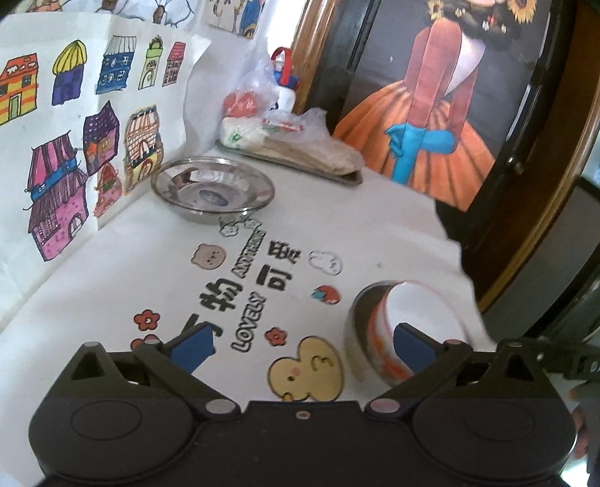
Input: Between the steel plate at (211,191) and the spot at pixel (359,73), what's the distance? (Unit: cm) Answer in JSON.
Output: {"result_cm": 69.5}
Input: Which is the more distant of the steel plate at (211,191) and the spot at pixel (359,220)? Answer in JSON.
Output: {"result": "spot at pixel (359,220)"}
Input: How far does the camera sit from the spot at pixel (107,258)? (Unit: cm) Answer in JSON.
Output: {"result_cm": 23.1}
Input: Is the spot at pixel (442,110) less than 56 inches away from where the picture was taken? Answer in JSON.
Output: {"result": true}
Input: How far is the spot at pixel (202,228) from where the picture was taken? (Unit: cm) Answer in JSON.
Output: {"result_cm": 31.4}
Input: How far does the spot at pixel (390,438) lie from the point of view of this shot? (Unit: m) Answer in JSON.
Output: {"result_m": 0.048}
